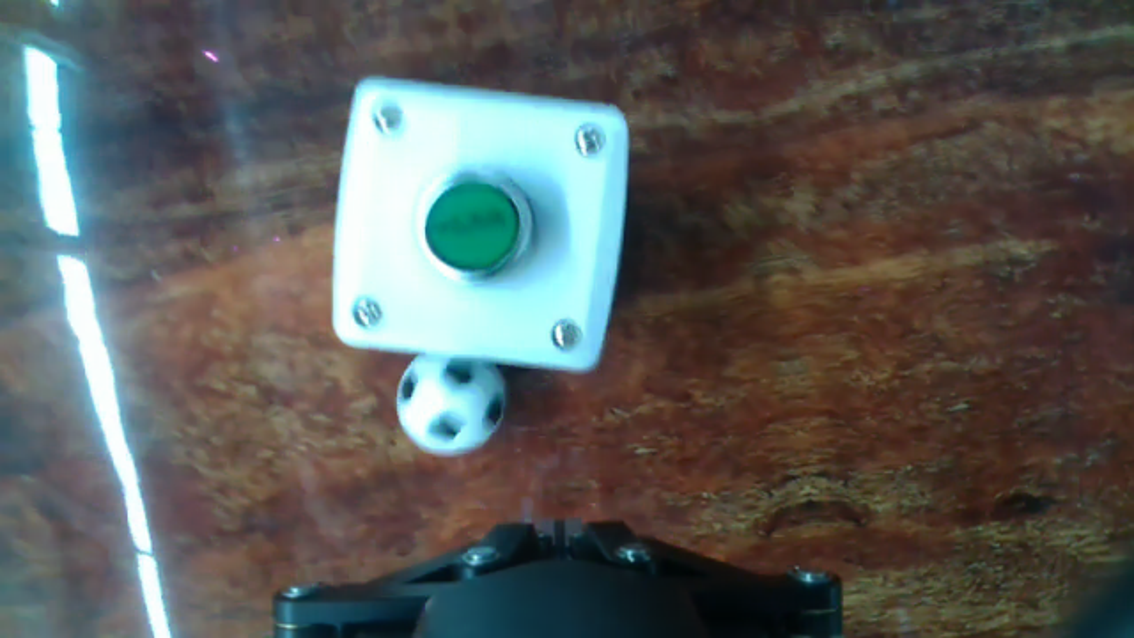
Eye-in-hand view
Q: Turn the image upside down: which of the green button located at (473, 218) or the ball would now appear lower?
A: The green button
Q: Scanning the photo from top to bottom, do you reach the green button located at (473, 218) after the ball?
A: No
